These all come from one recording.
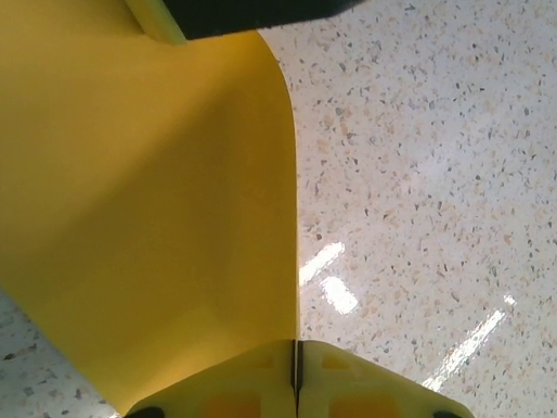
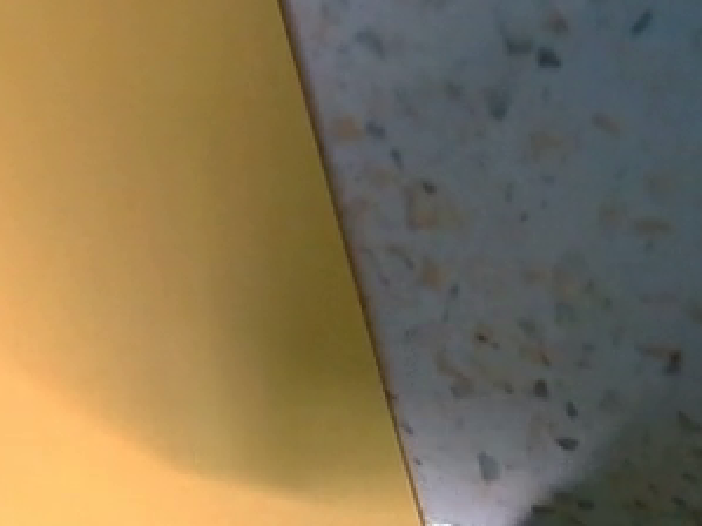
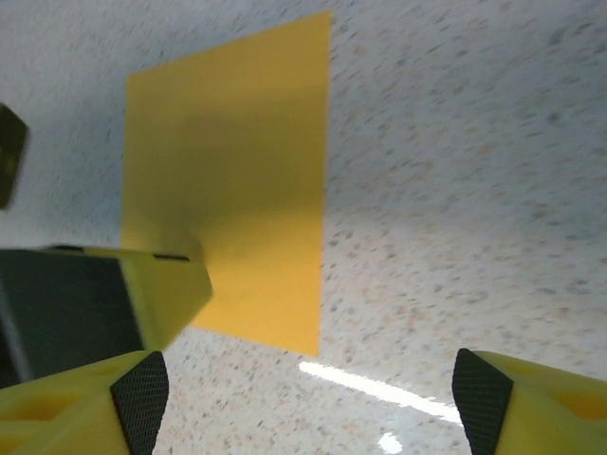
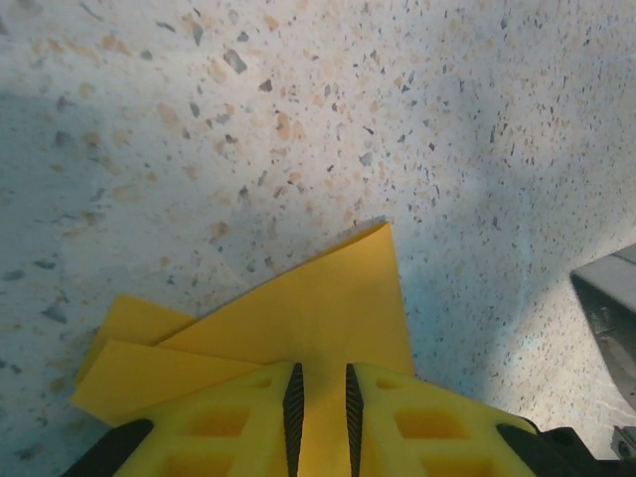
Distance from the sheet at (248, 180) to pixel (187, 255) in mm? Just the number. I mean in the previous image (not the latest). 74
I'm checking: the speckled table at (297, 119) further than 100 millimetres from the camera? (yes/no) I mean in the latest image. No
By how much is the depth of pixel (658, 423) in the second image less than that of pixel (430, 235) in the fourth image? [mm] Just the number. 42
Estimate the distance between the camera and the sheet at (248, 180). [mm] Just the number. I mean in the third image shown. 230
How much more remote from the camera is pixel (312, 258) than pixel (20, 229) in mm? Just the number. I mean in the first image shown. 39
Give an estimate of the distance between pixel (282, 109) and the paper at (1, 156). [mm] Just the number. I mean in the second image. 38
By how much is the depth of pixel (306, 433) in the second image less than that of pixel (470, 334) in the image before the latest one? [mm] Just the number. 63
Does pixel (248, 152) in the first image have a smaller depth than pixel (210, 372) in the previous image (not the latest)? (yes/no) Yes
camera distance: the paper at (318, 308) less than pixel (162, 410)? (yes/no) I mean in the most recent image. No
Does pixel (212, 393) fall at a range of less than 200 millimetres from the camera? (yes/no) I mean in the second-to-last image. No
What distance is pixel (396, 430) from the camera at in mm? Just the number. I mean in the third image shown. 178
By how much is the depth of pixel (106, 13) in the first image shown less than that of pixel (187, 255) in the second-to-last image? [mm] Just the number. 145
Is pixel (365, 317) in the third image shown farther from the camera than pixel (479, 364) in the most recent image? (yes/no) Yes
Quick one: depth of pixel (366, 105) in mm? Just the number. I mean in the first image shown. 154
